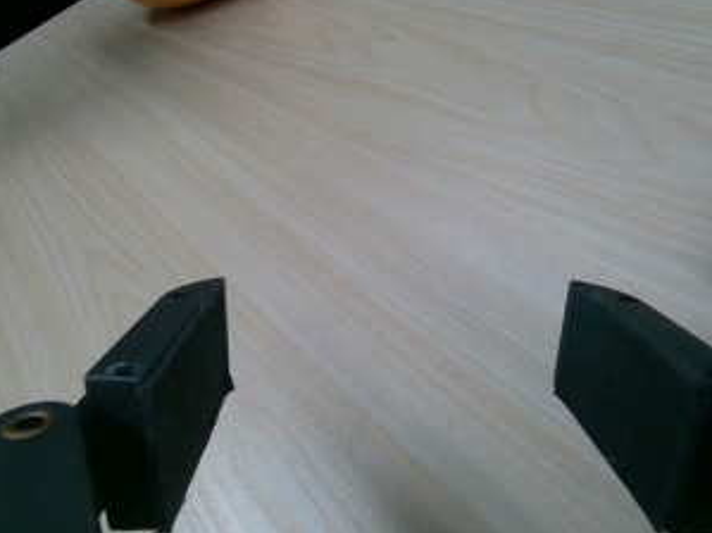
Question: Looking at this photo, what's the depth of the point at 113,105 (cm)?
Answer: 32.2 centimeters

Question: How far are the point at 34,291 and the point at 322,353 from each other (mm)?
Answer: 149 millimeters

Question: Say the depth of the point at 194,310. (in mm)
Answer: 84 millimeters

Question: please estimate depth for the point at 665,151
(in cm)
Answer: 17.8 centimeters

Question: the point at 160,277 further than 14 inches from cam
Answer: no

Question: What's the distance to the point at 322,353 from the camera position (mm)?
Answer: 166 millimeters

